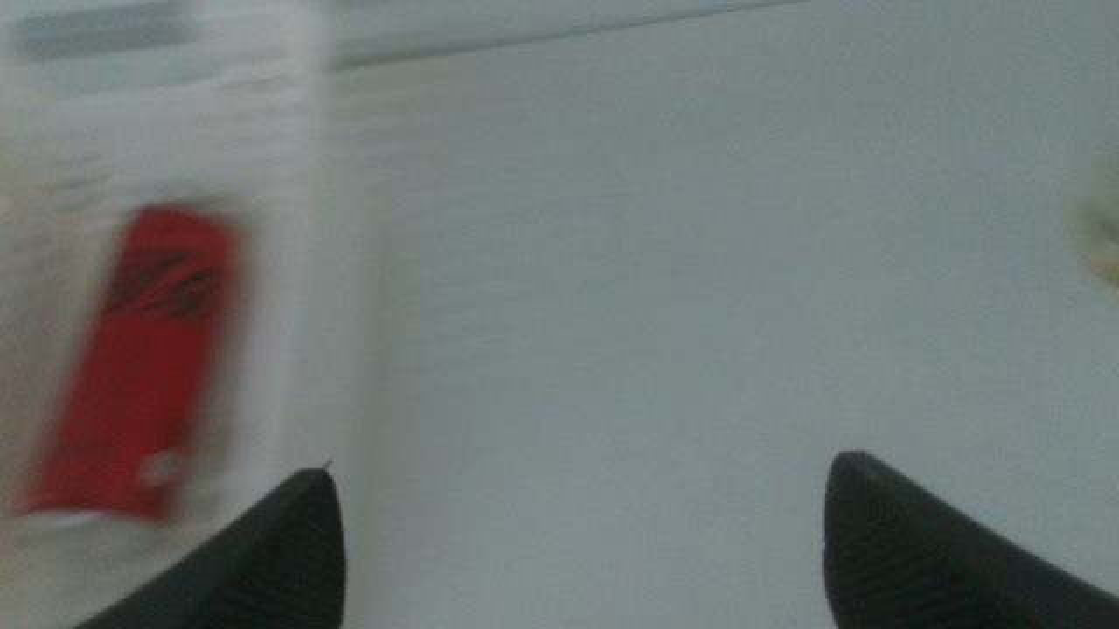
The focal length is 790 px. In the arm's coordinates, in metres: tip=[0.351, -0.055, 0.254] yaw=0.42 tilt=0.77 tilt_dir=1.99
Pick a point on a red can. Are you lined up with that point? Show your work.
Red can: at (145, 369)
Spot straight below the gripper: (582, 612)
Offset right in the picture ≈ -0.188 m
Offset up in the picture ≈ 0.103 m
Picture right, in the arm's axes = (cos(yaw), sin(yaw)) = (cos(0.42), sin(0.42)) = (0.913, 0.408)
Picture up, in the arm's axes = (-sin(yaw), cos(yaw)) = (-0.408, 0.913)
Move = offset right · picture right + offset up · picture up = -0.188 · (0.913, 0.408) + 0.103 · (-0.408, 0.913) = (-0.214, 0.017) m
Goal = tip + move = (0.351, -0.055) + (-0.214, 0.017) = (0.137, -0.038) m
Length of the move = √((-0.214)² + 0.017²) = 0.215 m
Lined up (within 0.02 m)? 0.215 ≥ 0.02, so no
